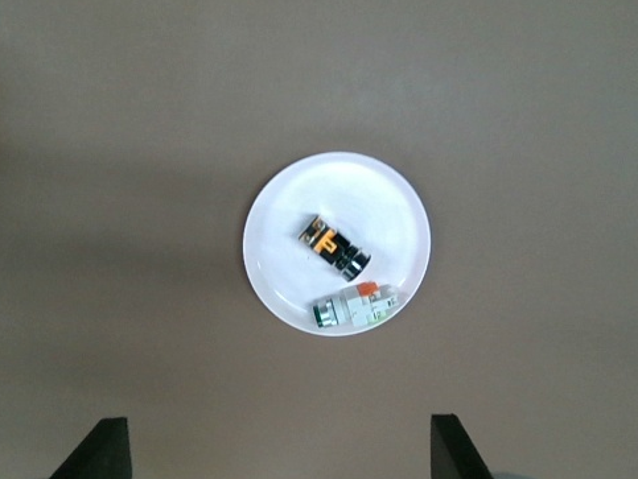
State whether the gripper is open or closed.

Open

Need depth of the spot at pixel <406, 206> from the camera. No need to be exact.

51 centimetres

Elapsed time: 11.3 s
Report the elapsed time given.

11.3 s

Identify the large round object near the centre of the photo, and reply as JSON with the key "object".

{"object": "white plate"}

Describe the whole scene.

A round white plate sits on a plain grey-brown surface, holding two small cylindrical parts. One part is black with orange markings, and the other is mostly white with an orange-red piece and a shiny metallic end. Two dark gripper fingers are visible at the bottom edge of the photo.

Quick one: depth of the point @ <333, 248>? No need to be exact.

48 centimetres

